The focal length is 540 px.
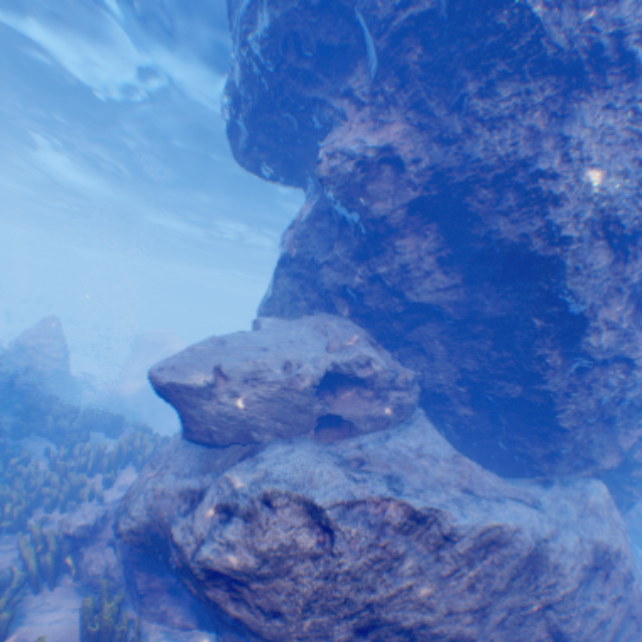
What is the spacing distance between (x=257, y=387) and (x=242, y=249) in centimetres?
3289

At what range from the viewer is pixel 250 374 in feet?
26.1

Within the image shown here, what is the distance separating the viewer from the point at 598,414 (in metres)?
8.54

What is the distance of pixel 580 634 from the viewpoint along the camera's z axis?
666 centimetres

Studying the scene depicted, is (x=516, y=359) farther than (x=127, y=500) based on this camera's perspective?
Yes

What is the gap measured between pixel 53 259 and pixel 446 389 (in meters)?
71.7

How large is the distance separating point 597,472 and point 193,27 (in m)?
14.4

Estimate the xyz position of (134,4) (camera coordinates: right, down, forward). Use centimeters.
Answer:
(-472, -787, 1478)

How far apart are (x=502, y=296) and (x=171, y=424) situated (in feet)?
65.3

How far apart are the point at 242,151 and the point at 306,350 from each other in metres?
4.53

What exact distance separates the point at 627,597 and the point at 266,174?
374 inches

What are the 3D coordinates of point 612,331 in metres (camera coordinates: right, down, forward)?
(4.13, 0.20, 7.65)

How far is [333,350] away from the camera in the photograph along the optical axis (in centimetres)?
860

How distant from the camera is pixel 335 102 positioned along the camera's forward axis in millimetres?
8979

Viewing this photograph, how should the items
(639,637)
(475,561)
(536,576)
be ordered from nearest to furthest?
(475,561), (536,576), (639,637)

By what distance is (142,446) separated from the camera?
43.0ft

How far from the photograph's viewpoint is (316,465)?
6296mm

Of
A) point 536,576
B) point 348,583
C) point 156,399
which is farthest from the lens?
point 156,399

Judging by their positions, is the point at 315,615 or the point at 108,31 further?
the point at 108,31

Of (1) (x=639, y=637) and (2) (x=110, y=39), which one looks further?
(2) (x=110, y=39)

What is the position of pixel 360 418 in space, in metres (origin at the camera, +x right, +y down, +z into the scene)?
(0.63, 1.58, 8.46)

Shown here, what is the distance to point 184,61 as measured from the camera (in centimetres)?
1689

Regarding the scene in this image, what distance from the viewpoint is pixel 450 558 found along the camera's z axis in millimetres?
5927
